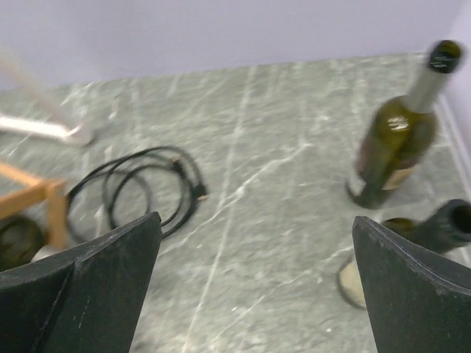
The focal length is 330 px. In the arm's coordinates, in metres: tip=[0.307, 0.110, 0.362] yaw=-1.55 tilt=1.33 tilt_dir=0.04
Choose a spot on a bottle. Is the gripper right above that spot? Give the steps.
Bottle: pixel (401, 134)
Spot straight below the gripper: (281, 302)
Gap right in the picture: about 0.137 m
Gap up in the picture: about 0.149 m
Picture right, in the arm's axes = (cos(yaw), sin(yaw)) = (cos(-1.55), sin(-1.55)) = (0.021, -1.000)
Picture up, in the arm's axes = (-sin(yaw), cos(yaw)) = (1.000, 0.021)
Move = gap right * picture right + gap up * picture up = 0.137 * (0.021, -1.000) + 0.149 * (1.000, 0.021) = (0.152, -0.134) m
Target = tip + move = (0.307, 0.110) + (0.152, -0.134) = (0.459, -0.024) m
Length of the move = sqrt(0.152^2 + (-0.134)^2) = 0.203 m
Lined up (within 0.02 m)? 0.203 >= 0.02, so no
